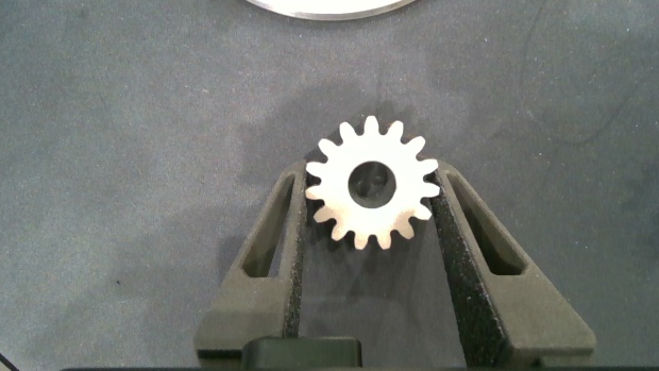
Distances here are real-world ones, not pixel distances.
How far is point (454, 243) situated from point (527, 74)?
74 mm

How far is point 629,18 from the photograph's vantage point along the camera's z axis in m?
0.12

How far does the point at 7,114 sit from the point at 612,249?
23.6 centimetres

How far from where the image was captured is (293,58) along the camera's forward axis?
0.408 feet

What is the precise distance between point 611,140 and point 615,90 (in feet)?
0.06

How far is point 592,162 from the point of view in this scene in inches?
4.97

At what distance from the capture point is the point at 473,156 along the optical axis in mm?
127

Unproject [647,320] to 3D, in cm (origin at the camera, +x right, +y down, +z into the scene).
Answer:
(12.7, 5.4, 13.4)

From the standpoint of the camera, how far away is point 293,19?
123mm

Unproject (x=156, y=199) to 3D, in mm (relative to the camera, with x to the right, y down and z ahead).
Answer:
(-67, 5, 134)

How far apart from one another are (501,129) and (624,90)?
46 mm

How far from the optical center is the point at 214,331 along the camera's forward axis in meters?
0.07

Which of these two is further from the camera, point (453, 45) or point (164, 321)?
point (164, 321)

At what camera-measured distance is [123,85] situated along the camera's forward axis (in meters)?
0.13

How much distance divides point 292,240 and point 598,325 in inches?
5.30

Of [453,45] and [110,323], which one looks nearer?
[453,45]

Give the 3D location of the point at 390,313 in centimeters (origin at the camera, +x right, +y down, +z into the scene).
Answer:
(2.5, 5.1, 13.8)

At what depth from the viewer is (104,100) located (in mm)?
129

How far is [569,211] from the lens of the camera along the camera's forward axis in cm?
12.9

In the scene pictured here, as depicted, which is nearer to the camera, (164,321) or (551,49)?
(551,49)

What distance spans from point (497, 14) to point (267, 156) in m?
0.10
